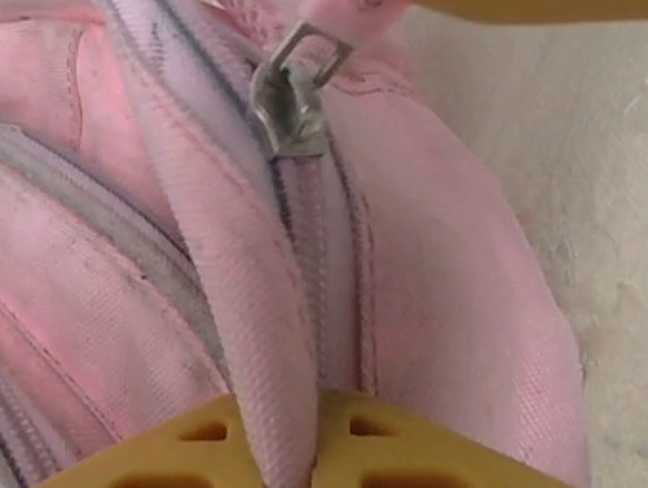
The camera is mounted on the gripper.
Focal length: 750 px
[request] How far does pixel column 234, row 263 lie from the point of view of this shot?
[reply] 8.1 cm
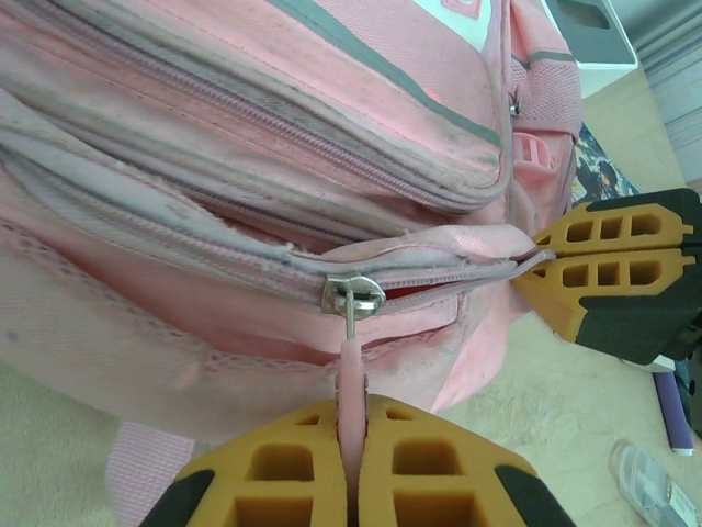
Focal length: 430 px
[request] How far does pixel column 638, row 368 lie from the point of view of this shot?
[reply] 40.1 cm
